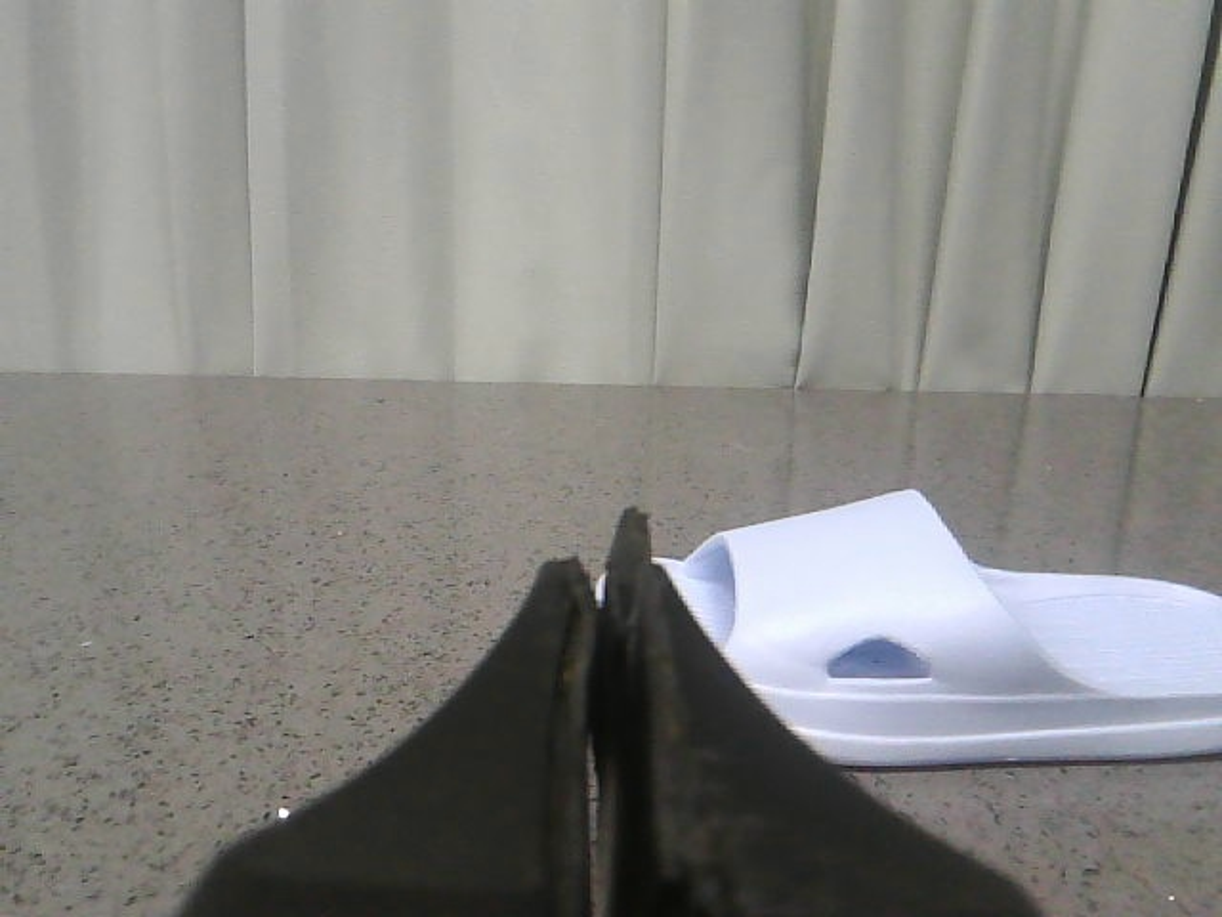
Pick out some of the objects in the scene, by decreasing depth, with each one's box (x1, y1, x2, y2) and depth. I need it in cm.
1. white curtain: [0, 0, 1222, 395]; 74.5 cm
2. white slipper: [659, 491, 1222, 766]; 29.4 cm

